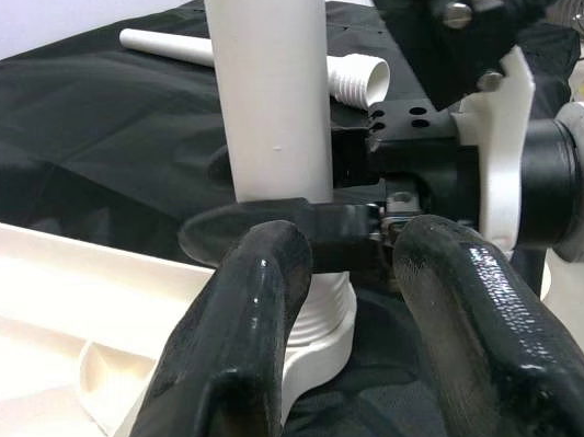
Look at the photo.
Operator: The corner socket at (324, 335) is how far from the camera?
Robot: The corner socket at (324, 335) sits about 0.203 m away.
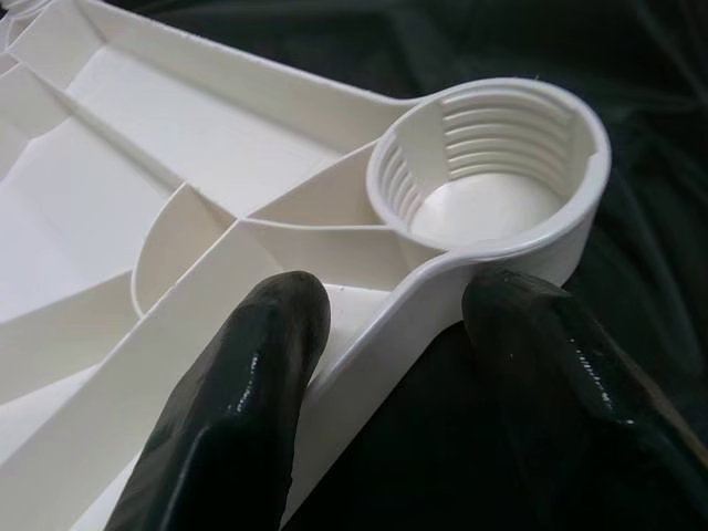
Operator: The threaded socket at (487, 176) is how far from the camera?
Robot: The threaded socket at (487, 176) sits about 0.142 m away.
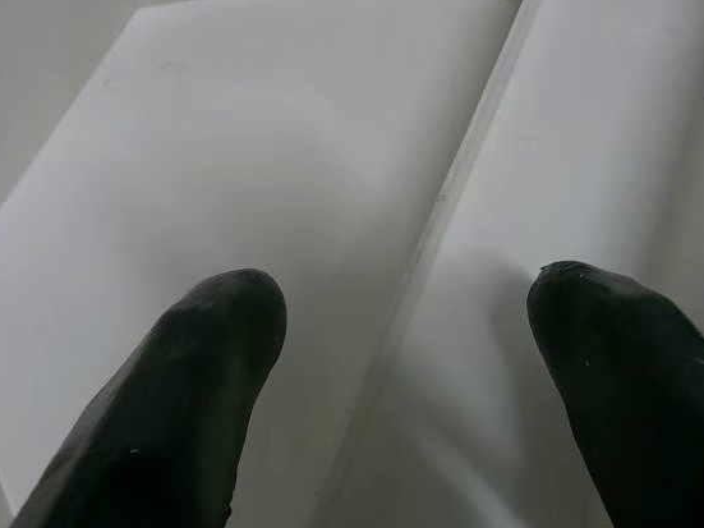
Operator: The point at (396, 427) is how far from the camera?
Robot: The point at (396, 427) sits about 0.102 m away.
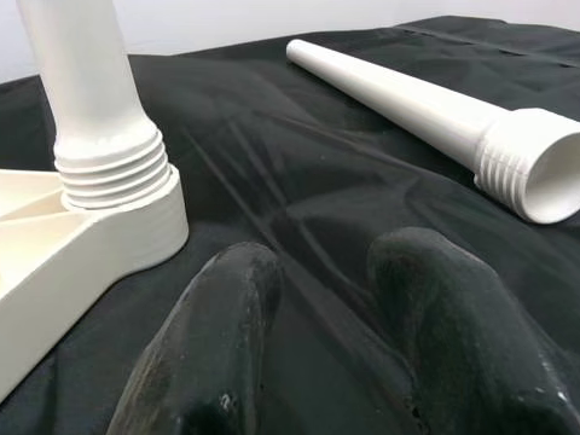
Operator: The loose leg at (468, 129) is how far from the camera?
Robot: The loose leg at (468, 129) sits about 0.259 m away.
